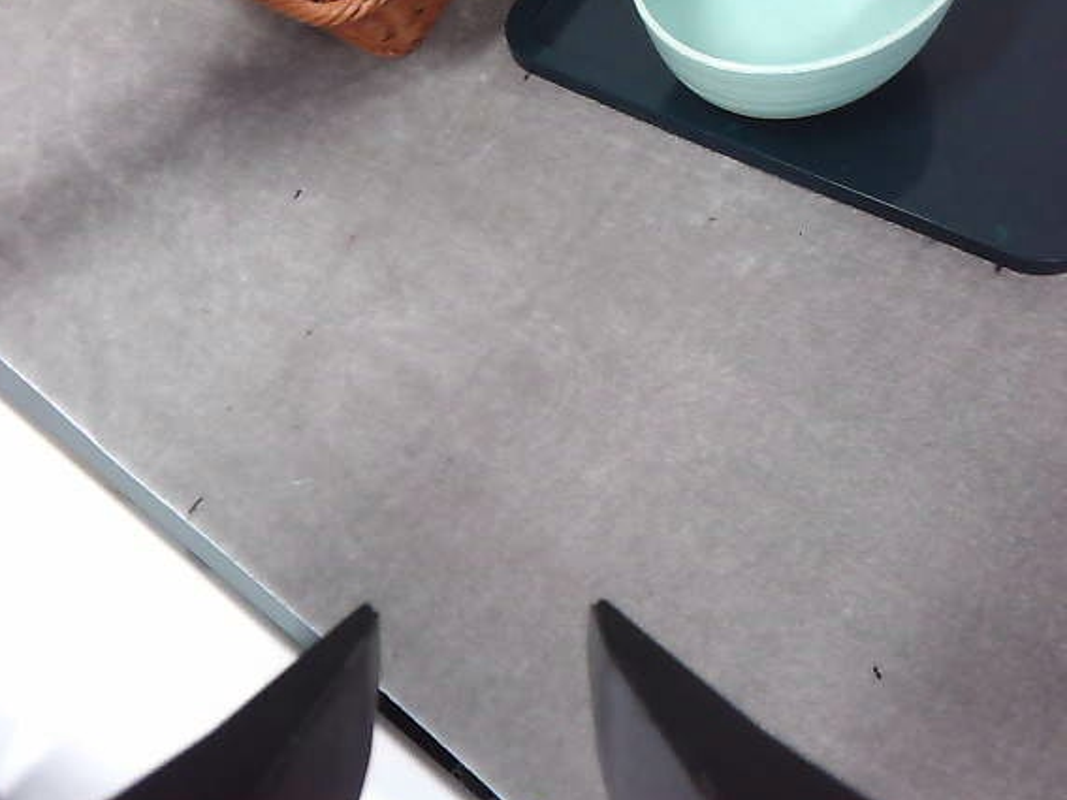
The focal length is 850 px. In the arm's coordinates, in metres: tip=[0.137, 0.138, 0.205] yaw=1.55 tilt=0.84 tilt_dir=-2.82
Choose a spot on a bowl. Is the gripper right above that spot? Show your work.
Bowl: pixel (796, 48)
Spot straight below the gripper: (668, 727)
Gap right in the picture ≈ 0.075 m
Gap up in the picture ≈ 0.265 m
Picture right, in the arm's axes = (cos(yaw), sin(yaw)) = (cos(1.55), sin(1.55)) = (0.021, 1.000)
Picture up, in the arm's axes = (-sin(yaw), cos(yaw)) = (-1.000, 0.021)
Move = gap right × picture right + gap up × picture up = 0.075 × (0.021, 1.000) + 0.265 × (-1.000, 0.021) = (-0.263, 0.081) m
Goal = tip + move = (0.137, 0.138) + (-0.263, 0.081) = (-0.126, 0.219) m
Length of the move = √((-0.263)² + 0.081²) = 0.275 m
Lined up (within 0.02 m)? 0.275 ≥ 0.02, so no
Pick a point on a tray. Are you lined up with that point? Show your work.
Tray: pixel (990, 168)
Spot straight below the gripper: (668, 727)
Gap right in the picture ≈ 0.133 m
Gap up in the picture ≈ 0.193 m
Picture right, in the arm's axes = (cos(yaw), sin(yaw)) = (cos(1.55), sin(1.55)) = (0.021, 1.000)
Picture up, in the arm's axes = (-sin(yaw), cos(yaw)) = (-1.000, 0.021)
Move = gap right × picture right + gap up × picture up = 0.133 × (0.021, 1.000) + 0.193 × (-1.000, 0.021) = (-0.190, 0.137) m
Goal = tip + move = (0.137, 0.138) + (-0.190, 0.137) = (-0.053, 0.275) m
Length of the move = √((-0.190)² + 0.137²) = 0.234 m
Lined up (within 0.02 m)? 0.234 ≥ 0.02, so no
